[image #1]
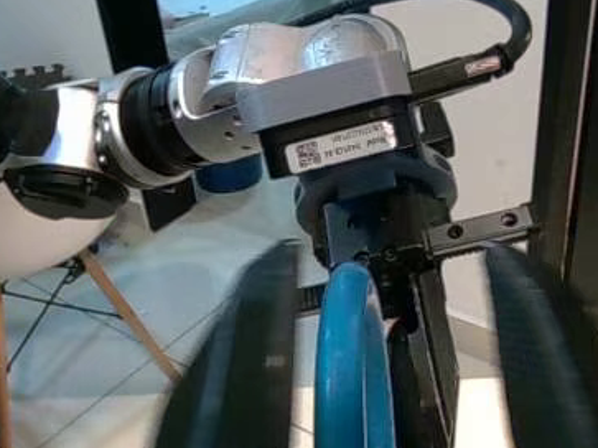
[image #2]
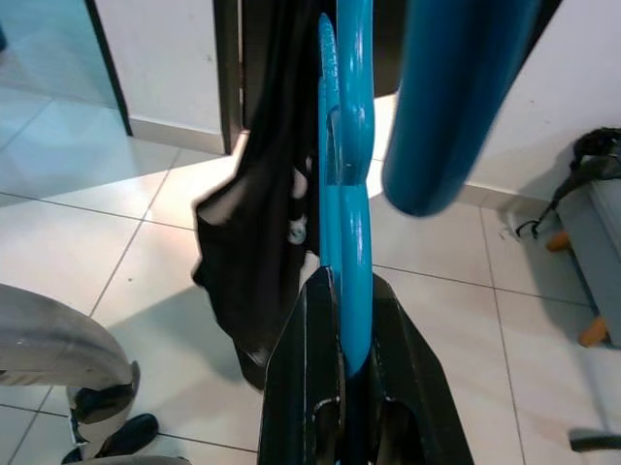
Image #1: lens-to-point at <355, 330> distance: 4.1 inches.
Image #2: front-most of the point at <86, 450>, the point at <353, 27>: The point at <353, 27>.
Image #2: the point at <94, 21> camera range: 43.6 inches.
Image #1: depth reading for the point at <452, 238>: 9.1 inches.
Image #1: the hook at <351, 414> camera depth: 3.7 inches.
